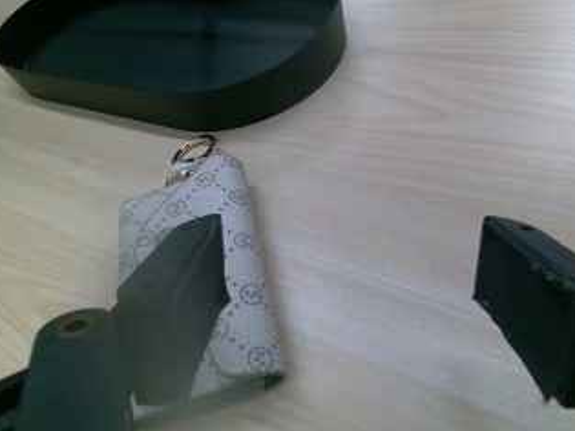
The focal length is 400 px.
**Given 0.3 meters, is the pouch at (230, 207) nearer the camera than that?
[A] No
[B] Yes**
B

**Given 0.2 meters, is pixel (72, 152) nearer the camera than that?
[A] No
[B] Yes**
A

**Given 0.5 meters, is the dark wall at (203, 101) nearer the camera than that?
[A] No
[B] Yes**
B

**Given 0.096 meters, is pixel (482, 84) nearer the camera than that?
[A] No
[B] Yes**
A

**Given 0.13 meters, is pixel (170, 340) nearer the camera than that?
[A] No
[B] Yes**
B

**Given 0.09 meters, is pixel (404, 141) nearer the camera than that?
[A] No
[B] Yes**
A

